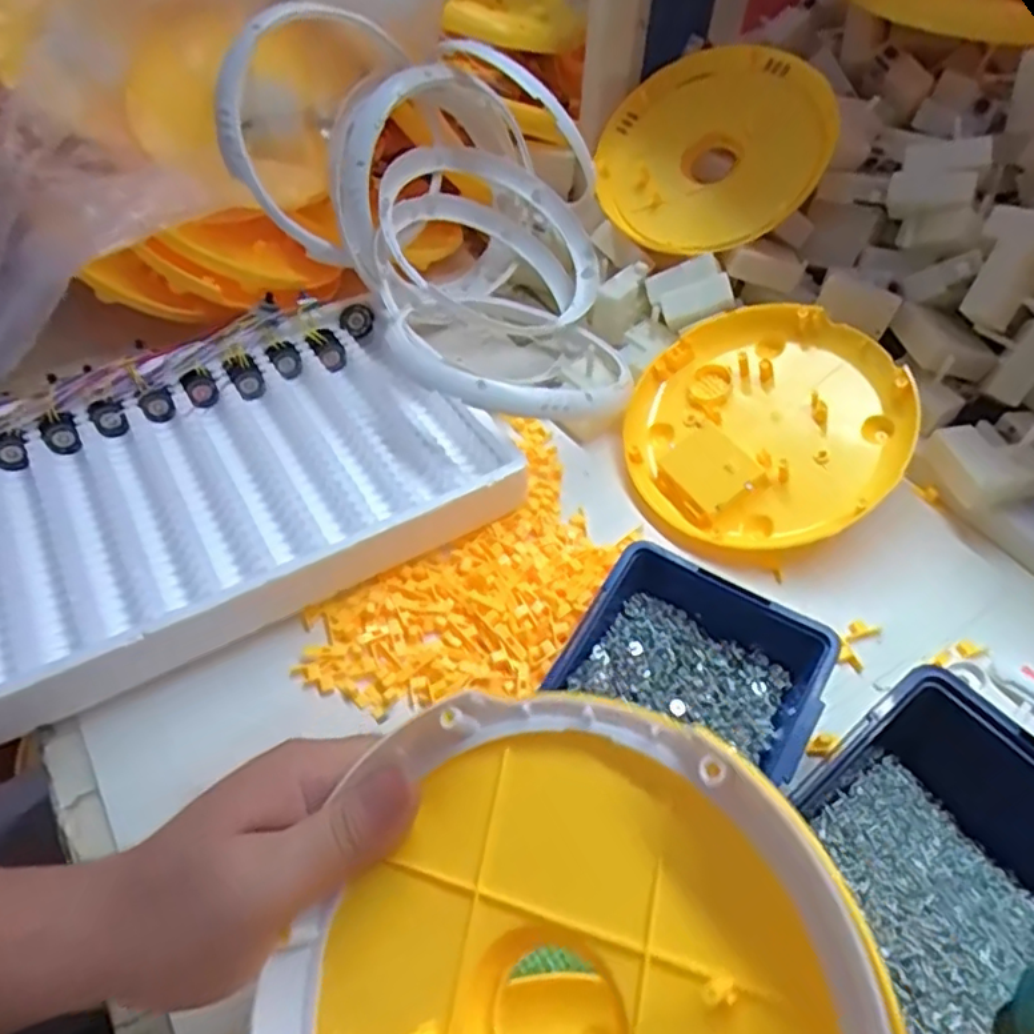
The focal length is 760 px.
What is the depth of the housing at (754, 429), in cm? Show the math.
Edge pixels: (621, 429), (919, 429)
Real size: about 20.4 cm
Size in the image = 919 - 621 = 298 px
Depth = focal length * real size / size in the image = 760 * 20.4 / 298 = 52.0 cm
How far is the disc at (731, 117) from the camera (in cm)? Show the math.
Edge pixels: (596, 149), (835, 149)
Real size: about 19.7 cm
Size in the image = 835 - 596 = 239 px
Depth = focal length * real size / size in the image = 760 * 19.7 / 239 = 62.6 cm
